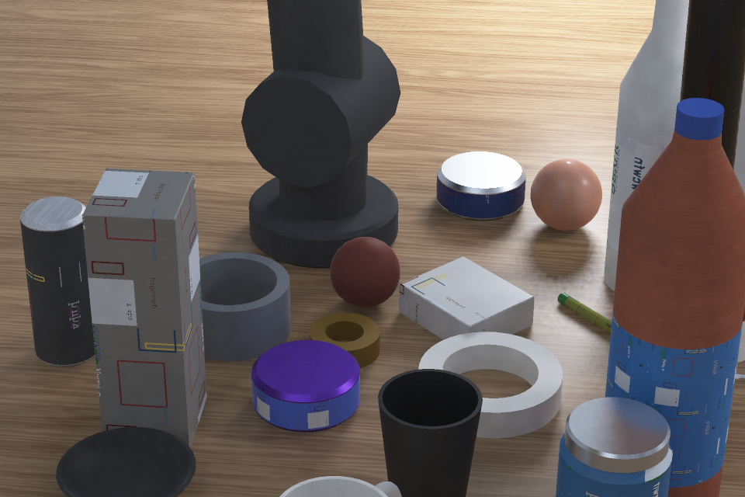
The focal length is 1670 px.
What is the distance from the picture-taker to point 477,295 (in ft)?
4.630

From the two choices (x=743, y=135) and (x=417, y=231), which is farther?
(x=417, y=231)

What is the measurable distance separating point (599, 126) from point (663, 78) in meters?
0.400

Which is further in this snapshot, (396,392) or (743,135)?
(743,135)

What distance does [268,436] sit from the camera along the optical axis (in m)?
1.286

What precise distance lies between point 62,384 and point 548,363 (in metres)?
0.390

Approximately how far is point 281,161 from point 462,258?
181 millimetres

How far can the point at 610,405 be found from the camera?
3.656 feet

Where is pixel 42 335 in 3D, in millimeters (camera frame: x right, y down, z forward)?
(-267, 71, 1352)

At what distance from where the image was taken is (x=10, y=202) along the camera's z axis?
1.613 m

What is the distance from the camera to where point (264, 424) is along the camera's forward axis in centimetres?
129.9

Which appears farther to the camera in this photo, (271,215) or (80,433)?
(271,215)

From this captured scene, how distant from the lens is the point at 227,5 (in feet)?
6.756

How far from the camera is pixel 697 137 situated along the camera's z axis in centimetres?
106.6

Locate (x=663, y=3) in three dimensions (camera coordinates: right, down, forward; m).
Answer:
(0.235, -0.198, 1.351)

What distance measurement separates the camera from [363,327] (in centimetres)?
138.6

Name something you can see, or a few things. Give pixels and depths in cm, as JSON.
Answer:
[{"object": "jar", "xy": [615, 450], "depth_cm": 107.1}]

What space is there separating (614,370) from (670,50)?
0.328m
